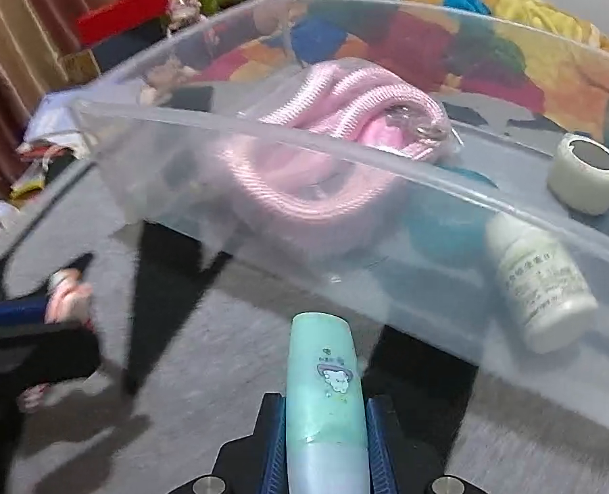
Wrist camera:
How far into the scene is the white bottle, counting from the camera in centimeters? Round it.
9
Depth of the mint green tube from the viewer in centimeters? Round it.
11
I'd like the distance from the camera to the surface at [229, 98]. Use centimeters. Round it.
24
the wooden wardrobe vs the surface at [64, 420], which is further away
no wooden wardrobe visible
